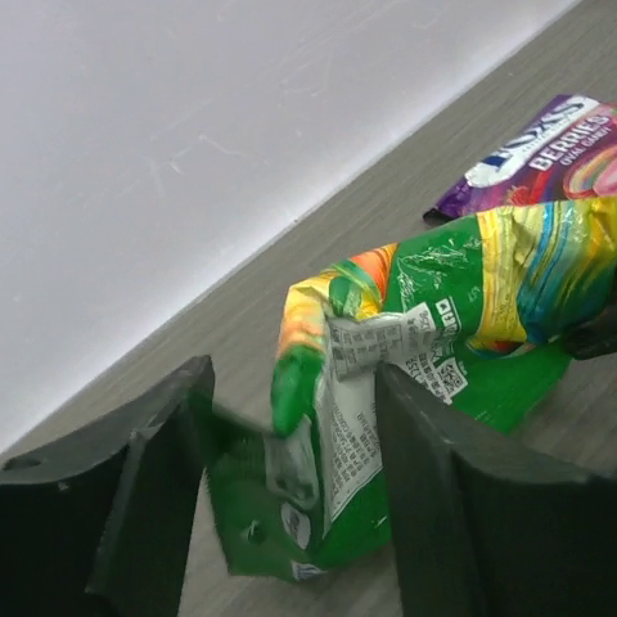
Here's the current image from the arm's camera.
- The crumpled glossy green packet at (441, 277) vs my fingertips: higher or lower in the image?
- In the image, the crumpled glossy green packet at (441, 277) appears higher than the fingertips.
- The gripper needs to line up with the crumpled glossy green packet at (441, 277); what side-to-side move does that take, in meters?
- The TCP must translate sideways to align with the crumpled glossy green packet at (441, 277), by 0.04 meters right.
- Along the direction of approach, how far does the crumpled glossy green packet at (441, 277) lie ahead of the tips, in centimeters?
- Ignoring sideways offset, the crumpled glossy green packet at (441, 277) is ahead of the fingertips along the approach axis by 2 centimeters.
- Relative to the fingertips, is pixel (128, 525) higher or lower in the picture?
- Pixel (128, 525) is lower in the picture.
